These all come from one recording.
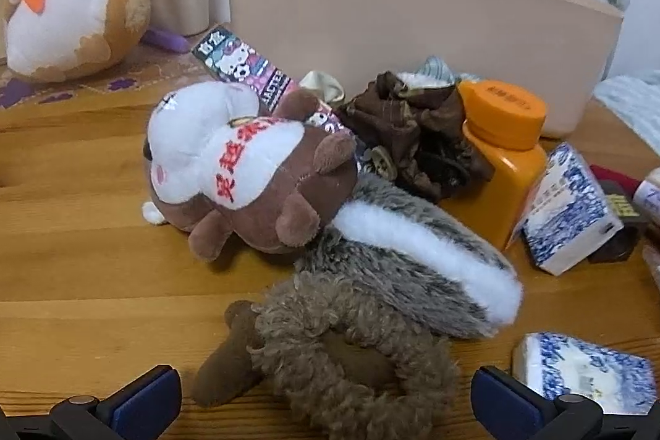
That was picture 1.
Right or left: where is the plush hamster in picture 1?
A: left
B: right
A
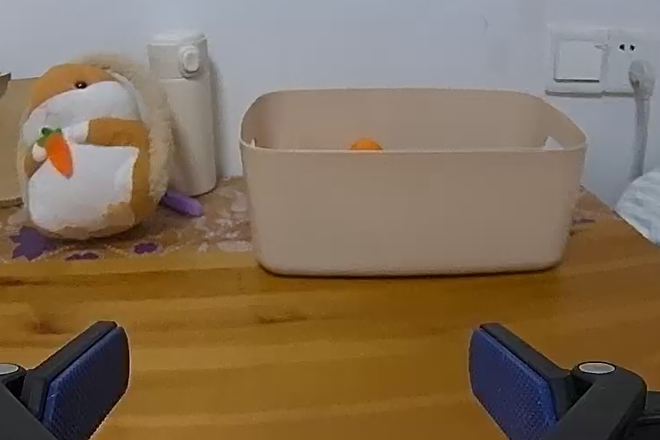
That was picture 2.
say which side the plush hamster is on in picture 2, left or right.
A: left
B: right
A
